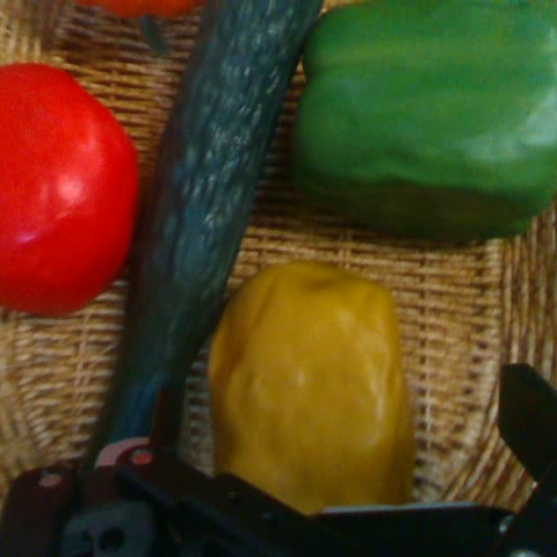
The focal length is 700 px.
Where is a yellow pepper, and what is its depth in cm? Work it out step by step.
Location: (312, 417)
Edge pixels: (211, 395), (404, 379)
Size in the image = sqrt((404 - 211)**2 + (395 - 379)**2) = 194 px
Physical size ~ 5.4 cm
Depth = focal length * physical size / size in the image = 700 * 5.4 / 194 = 19.5 cm
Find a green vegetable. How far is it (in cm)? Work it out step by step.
Location: (240, 69)
Edge pixels: (148, 205), (241, 236)
Size in the image = sqrt((241 - 148)**2 + (236 - 205)**2) = 98 px
Physical size ~ 3.1 cm
Depth = focal length * physical size / size in the image = 700 * 3.1 / 98 = 22.1 cm
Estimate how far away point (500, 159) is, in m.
0.187
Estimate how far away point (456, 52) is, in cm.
19.5
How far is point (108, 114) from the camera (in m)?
0.215
